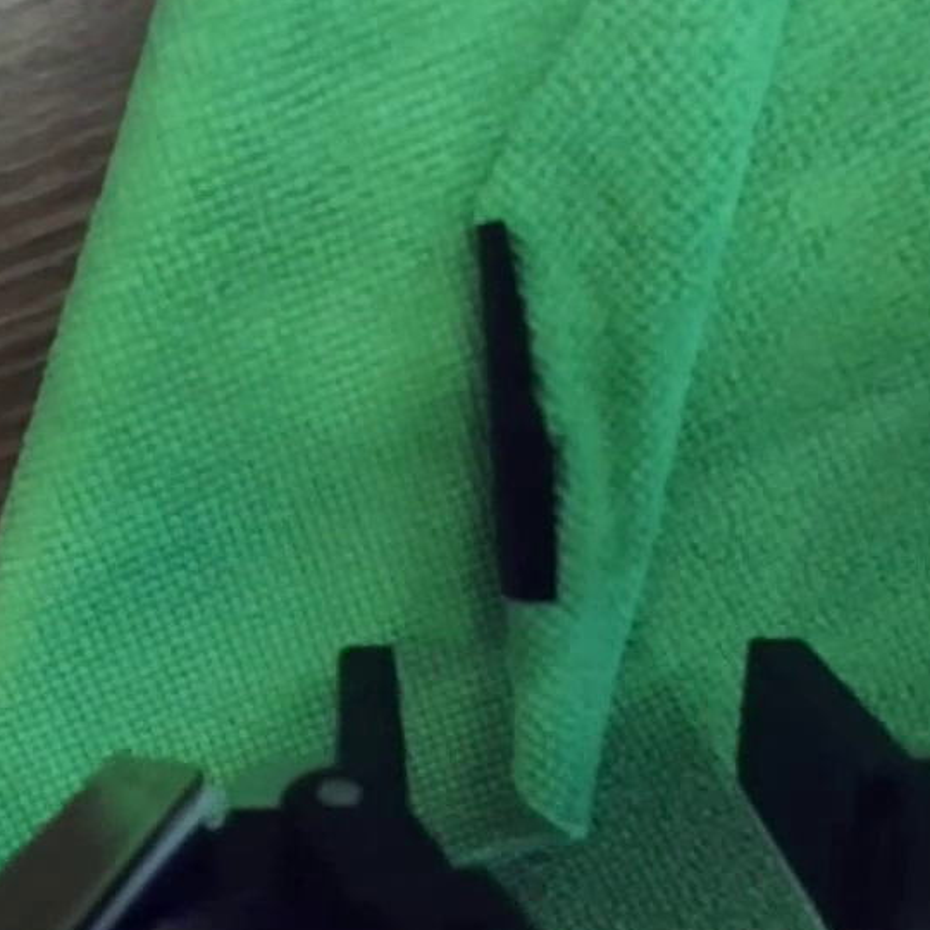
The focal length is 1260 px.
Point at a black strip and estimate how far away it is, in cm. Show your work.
Position in the image: (526, 508)
Edge pixels: (508, 233), (532, 601)
Size in pixels = √((532 - 508)² + (601 - 233)²) = 369 px
True size ≈ 5.1 cm
Distance = focal length · true size / size in pixels = 1260 · 5.1 / 369 = 17.4 cm
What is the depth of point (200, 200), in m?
0.17
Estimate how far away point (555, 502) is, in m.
0.18
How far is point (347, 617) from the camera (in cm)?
18.7
